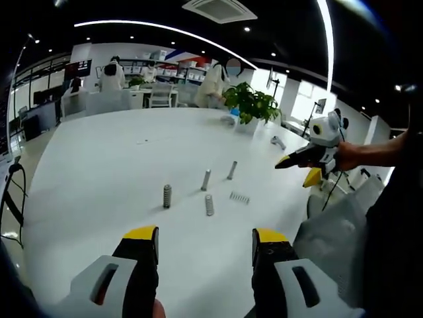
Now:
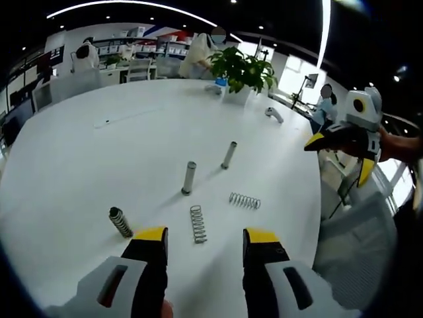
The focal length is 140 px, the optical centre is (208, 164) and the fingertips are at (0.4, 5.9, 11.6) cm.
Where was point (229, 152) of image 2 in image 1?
[232, 168]
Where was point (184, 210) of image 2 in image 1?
[202, 199]
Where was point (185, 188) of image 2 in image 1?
[203, 187]
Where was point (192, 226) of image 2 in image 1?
[206, 209]
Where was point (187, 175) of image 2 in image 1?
[205, 178]
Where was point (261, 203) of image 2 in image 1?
[250, 200]
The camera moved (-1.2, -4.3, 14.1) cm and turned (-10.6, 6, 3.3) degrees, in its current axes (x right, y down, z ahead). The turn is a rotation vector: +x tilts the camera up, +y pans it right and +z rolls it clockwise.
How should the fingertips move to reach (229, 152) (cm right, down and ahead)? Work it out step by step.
Match in image 1: (232, 168)
Lens distortion: small
Without the rotation = (232, 168) rotated by (10.6, -6, -3.3) degrees = (217, 141)
Parallax in x = 217 - 229 = -12 px
Pixels from centre = 217 - 208 = 9 px
Depth = (focal length * move right - pixels from centre * move ahead) / parallax = (140 * (-1.2) - 9 * 14.1) / (-12) = (-168 - 126.9) / (-12) = -294.9 / (-12) = 24.6 cm
Right of the camera ≈ 3.7 cm
Down from the camera ≈ -2.3 cm
From the fingertips = (right, down, depth) - fingertips = (3.7, -2.3, 24.6) - (0.4, 5.9, 11.6) = (3.3, -8.2, 13.0) cm
Between the fingers? no
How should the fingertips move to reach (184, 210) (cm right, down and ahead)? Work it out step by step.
Match in image 1: (202, 199)
Lens distortion: small
Without the rotation = (202, 199) rotated by (10.6, -6, -3.3) degrees = (189, 173)
Parallax in y = 173 - 210 = -37 px
Pixels from centre = 173 - 164 = 9 px
Depth = (focal length * move down - pixels from centre * move ahead) / parallax = (140 * (-4.3) - 9 * 14.1) / (-37) = (-602 - 126.9) / (-37) = -728.9 / (-37) = 19.7 cm
Right of the camera ≈ -3.4 cm
Down from the camera ≈ 6.7 cm
From the fingertips = (right, down, depth) - fingertips = (-3.4, 6.7, 19.7) - (0.4, 5.9, 11.6) = (-3.8, 0.8, 8.1) cm
Between the fingers? no
